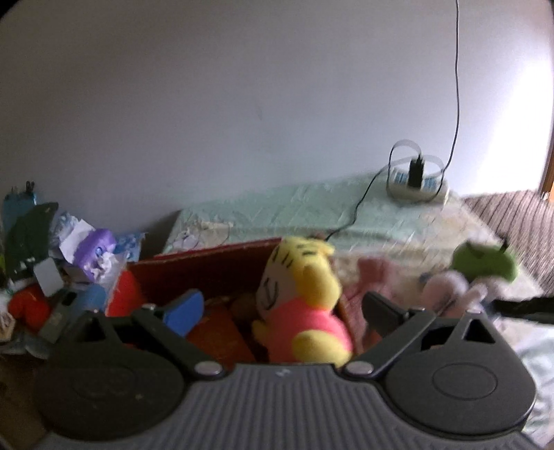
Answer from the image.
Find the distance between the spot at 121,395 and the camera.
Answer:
It's 0.039 m away.
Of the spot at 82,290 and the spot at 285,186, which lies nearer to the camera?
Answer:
I'd say the spot at 82,290.
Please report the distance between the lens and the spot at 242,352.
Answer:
I'd say 0.300 m.
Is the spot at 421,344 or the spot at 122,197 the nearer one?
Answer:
Going with the spot at 421,344.
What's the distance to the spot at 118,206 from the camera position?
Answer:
That's 0.687 m.
